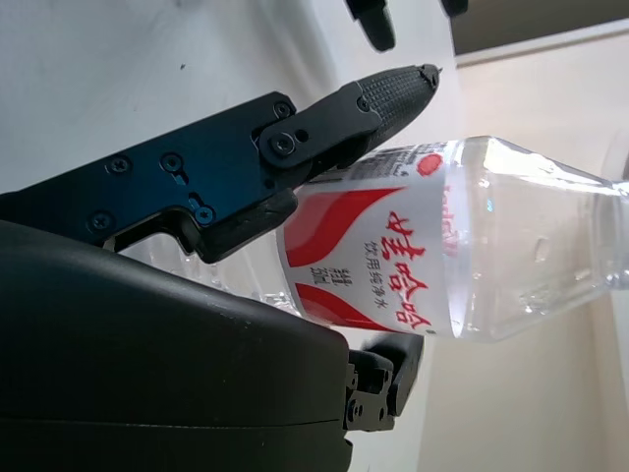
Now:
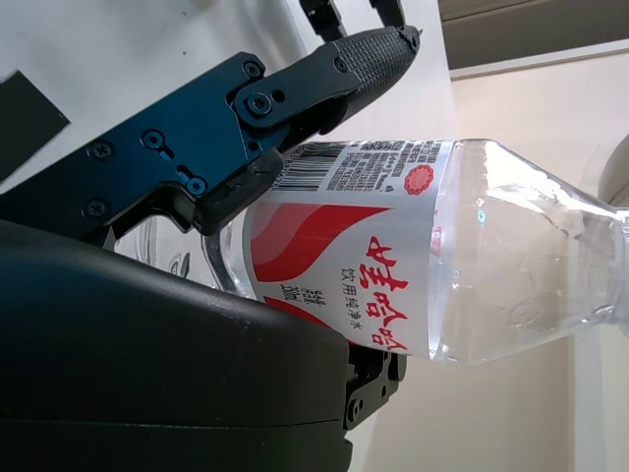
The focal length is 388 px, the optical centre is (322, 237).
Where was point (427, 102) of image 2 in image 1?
[437, 99]
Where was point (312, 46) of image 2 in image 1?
[335, 45]
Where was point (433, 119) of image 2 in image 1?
[444, 117]
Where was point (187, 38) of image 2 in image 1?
[183, 45]
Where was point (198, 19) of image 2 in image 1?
[196, 14]
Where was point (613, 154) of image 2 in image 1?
out of view
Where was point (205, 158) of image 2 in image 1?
moved
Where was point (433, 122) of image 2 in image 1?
[444, 120]
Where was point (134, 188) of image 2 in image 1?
on the gripper
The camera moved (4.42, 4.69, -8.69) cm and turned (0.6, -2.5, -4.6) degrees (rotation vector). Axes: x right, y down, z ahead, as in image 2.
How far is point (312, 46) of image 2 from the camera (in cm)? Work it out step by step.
Same point in image 1: (335, 45)
Lens distortion: small
Corrected for the turn = (335, 45) rotated by (-0.6, 2.5, 4.6) degrees = (367, 52)
Shift in x = 367 - 312 = 55 px
Pixels from centre = 367 - 322 = 45 px
Depth = (focal length * move right - pixels from centre * move ahead) / shift = (388 * 4.42 - 45 * (-8.69)) / 55 = (1714.96 - (-391.05)) / 55 = 2106.01 / 55 = 38.3 cm
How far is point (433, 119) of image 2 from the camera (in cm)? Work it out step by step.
Same point in image 1: (444, 117)
Lens distortion: small
Corrected for the turn = (444, 117) rotated by (-0.6, 2.5, 4.6) degrees = (472, 131)
Shift in x = 472 - 433 = 39 px
Pixels from centre = 472 - 322 = 150 px
Depth = (focal length * move right - pixels from centre * move ahead) / shift = (388 * 4.42 - 150 * (-8.69)) / 39 = (1714.96 - (-1303.5)) / 39 = 3018.46 / 39 = 77.4 cm
